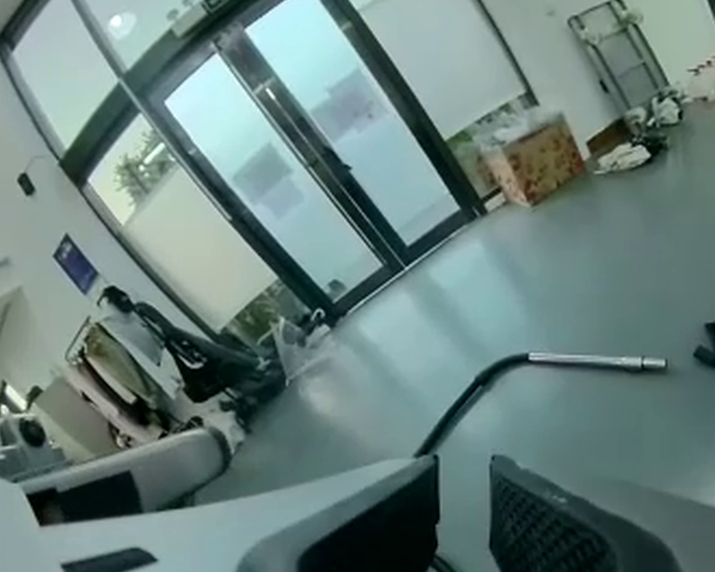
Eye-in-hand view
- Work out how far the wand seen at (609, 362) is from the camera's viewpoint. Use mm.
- The wand seen at (609, 362) sits about 788 mm away.
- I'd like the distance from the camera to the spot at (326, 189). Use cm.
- 255.6 cm.
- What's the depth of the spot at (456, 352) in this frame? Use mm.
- It's roughly 1429 mm from the lens.
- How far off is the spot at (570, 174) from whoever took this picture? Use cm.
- About 202.3 cm from the camera.
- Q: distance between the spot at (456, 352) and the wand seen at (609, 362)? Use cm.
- I'd say 72.1 cm.
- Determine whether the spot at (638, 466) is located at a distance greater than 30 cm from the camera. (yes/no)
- Yes.
